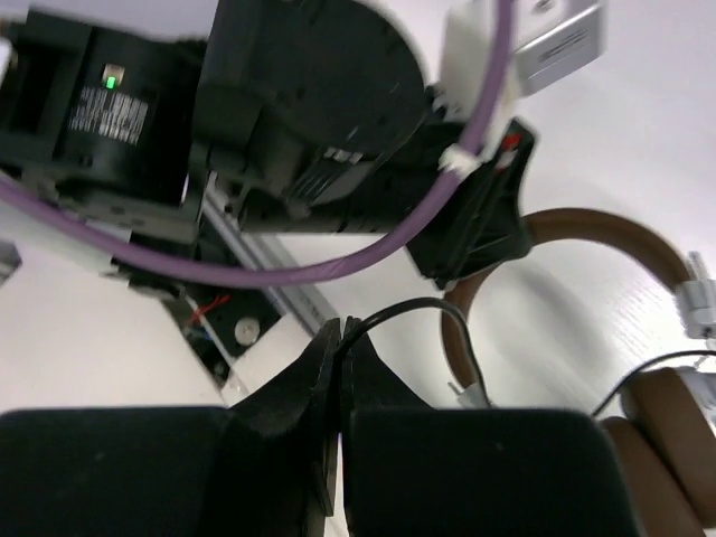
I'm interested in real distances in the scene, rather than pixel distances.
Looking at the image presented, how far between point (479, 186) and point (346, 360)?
14.1 centimetres

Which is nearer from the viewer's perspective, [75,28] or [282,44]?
[282,44]

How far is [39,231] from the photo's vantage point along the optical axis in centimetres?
31.0

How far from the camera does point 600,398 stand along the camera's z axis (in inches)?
13.97

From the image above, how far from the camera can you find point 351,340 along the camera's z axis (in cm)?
12.1

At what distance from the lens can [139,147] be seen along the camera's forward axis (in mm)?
172

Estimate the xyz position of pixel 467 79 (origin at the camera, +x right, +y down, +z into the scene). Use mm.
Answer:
(49, -87, 200)

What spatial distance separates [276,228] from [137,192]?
62 millimetres

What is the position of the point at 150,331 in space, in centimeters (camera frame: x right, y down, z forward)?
(-24.8, 7.1, 52.0)

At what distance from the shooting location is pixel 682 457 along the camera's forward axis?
0.634 feet

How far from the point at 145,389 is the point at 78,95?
1.359 ft

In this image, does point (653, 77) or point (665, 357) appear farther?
point (653, 77)

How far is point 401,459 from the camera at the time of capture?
0.031 m

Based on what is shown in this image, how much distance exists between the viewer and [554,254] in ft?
1.294

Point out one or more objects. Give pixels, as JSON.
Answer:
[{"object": "cable", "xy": [408, 303]}]

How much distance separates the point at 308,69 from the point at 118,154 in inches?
3.48

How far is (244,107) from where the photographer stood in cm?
13.3

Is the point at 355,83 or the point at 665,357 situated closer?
the point at 355,83
